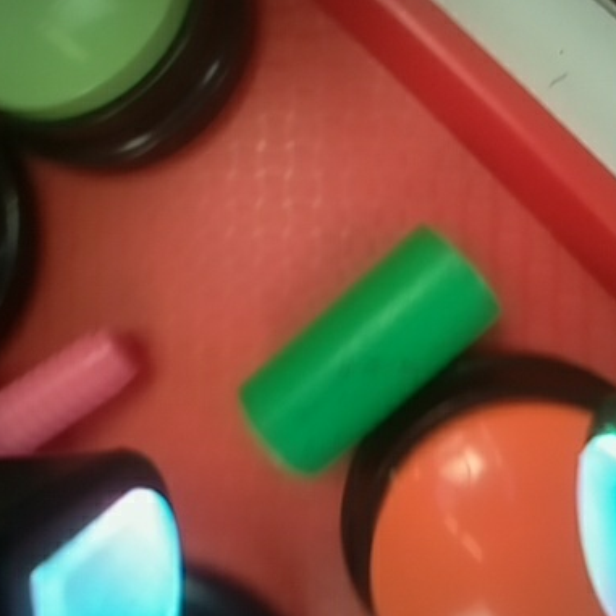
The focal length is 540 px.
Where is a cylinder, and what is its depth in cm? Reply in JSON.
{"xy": [367, 346], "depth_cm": 11.8}
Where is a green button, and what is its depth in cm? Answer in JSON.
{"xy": [65, 4], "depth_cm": 12.2}
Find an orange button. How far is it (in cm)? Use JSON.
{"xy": [487, 540], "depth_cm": 11.0}
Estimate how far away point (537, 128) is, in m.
0.128
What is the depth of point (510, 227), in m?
0.145
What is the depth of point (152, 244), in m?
0.151
